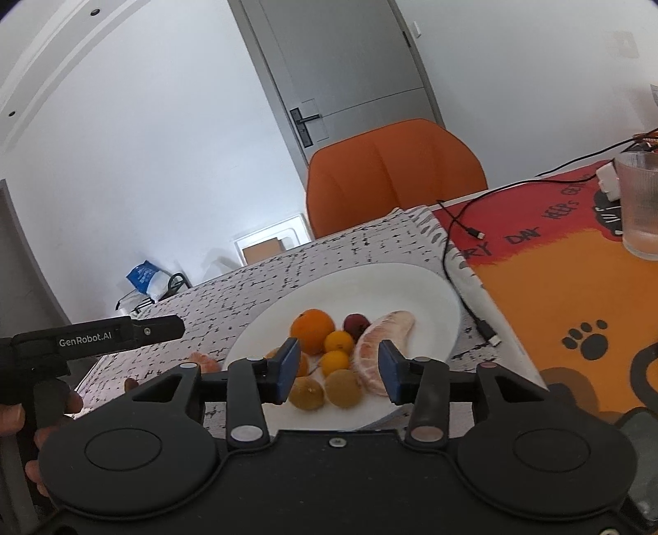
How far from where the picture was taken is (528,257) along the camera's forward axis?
29.8cm

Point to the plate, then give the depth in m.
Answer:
(432,288), 0.253 m

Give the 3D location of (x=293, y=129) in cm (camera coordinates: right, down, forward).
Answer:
(-24.8, -79.5, 157.5)

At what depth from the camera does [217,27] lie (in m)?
1.274

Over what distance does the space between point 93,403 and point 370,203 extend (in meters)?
0.753

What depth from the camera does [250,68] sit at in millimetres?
1411

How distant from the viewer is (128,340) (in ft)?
0.544

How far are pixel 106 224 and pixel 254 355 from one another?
7.433ft

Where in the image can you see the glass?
(639, 205)

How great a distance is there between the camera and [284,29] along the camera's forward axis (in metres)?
1.308

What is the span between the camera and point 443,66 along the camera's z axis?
46.33 inches

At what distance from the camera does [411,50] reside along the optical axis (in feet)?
4.476

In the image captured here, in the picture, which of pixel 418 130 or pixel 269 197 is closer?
pixel 418 130

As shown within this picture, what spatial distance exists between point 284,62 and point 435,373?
1.809 metres

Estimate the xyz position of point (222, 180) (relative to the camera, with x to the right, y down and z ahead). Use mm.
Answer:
(-696, -553, 1703)

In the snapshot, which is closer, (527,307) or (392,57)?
(527,307)

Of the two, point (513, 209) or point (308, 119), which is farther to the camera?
point (308, 119)

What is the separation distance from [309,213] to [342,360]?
56.6cm

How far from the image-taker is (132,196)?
1.711 meters
